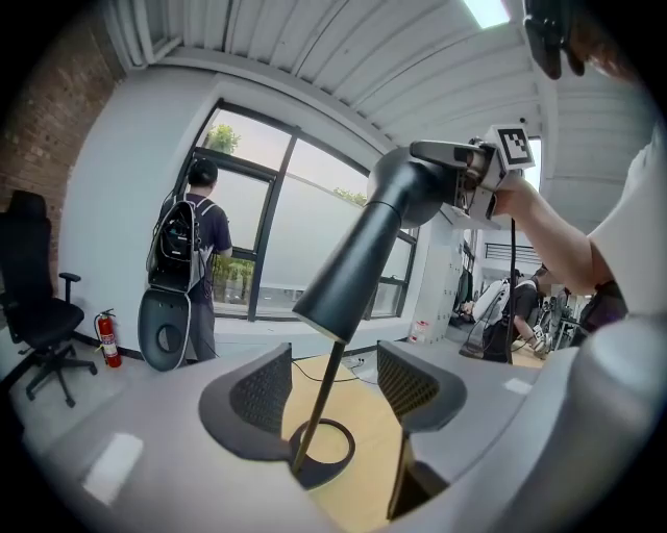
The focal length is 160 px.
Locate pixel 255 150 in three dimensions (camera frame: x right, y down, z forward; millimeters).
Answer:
(-789, -1204, 1328)

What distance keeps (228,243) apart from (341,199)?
57.53 inches

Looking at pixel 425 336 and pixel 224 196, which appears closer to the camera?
pixel 224 196

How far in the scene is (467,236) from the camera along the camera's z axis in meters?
4.764

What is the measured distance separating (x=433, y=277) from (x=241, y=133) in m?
3.314

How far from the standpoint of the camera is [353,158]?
185.8cm

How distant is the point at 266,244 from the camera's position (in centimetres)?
147.3

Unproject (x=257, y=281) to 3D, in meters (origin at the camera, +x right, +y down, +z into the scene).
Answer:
(-0.733, 0.162, 1.474)

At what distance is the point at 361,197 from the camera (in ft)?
6.826

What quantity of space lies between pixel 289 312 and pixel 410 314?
2122mm

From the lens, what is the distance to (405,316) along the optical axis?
8.719 feet

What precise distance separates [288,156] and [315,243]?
3.304ft

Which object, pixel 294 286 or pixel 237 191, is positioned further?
pixel 294 286

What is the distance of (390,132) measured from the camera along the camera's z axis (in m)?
1.548

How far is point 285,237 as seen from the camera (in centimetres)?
161.1

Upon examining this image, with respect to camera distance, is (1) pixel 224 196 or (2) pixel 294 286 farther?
(2) pixel 294 286

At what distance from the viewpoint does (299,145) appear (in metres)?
1.545
